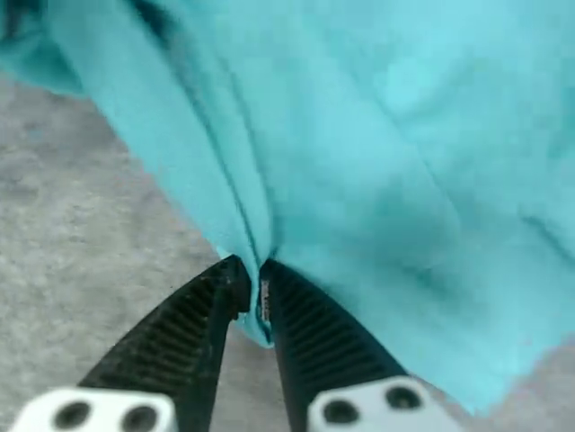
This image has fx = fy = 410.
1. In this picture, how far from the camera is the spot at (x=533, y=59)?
111 millimeters
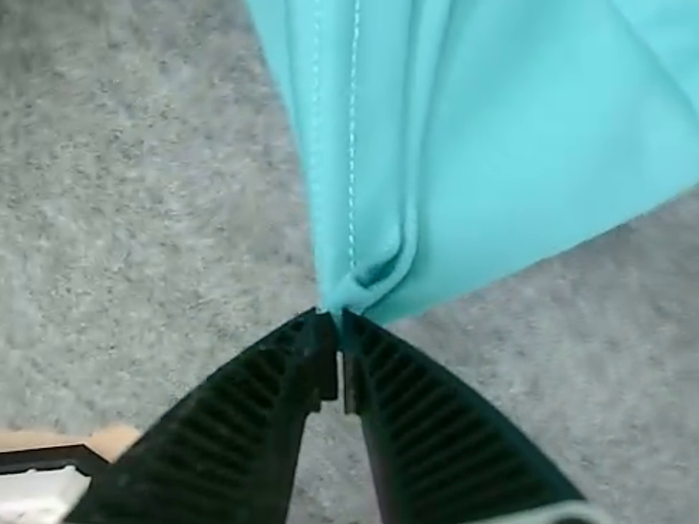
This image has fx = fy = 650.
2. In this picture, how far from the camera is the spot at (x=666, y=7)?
144 millimeters
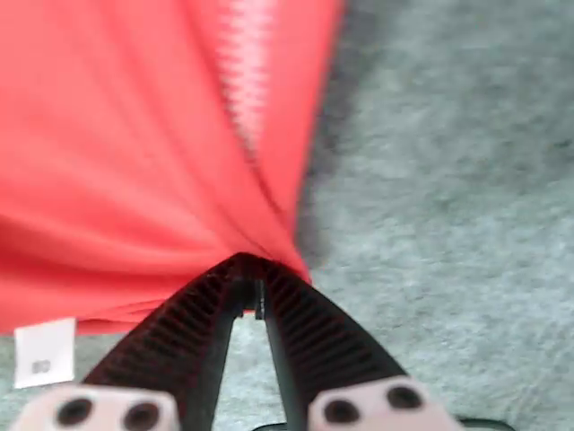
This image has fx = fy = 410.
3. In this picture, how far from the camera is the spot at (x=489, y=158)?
105 millimeters
